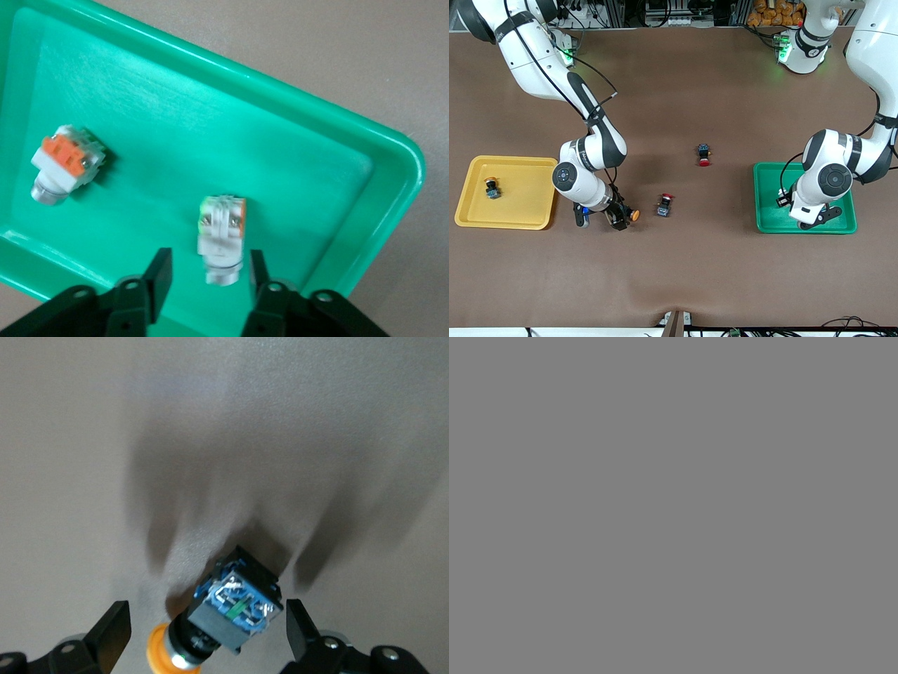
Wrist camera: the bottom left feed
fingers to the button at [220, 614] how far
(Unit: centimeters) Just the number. 2.8
